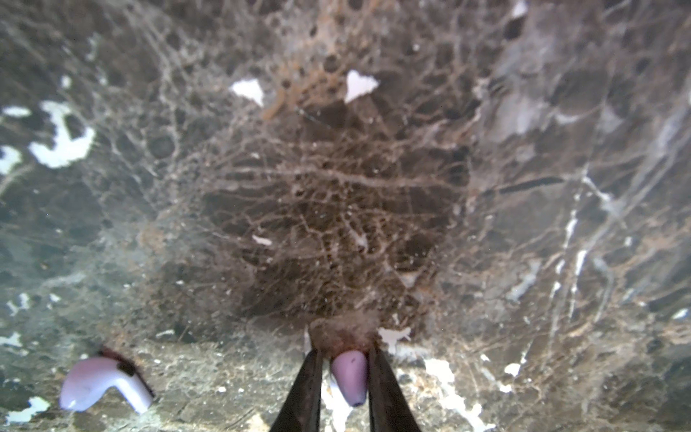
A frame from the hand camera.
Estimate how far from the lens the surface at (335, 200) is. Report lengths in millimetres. around 73 millimetres
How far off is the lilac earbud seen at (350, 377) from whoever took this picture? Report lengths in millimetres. around 87 millimetres
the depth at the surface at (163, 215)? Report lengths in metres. around 0.076 metres
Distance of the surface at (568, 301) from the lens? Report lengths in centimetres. around 8.3 centimetres
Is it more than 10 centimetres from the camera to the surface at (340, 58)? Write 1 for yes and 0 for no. 0
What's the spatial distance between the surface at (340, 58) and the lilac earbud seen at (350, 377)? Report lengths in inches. around 3.7 inches
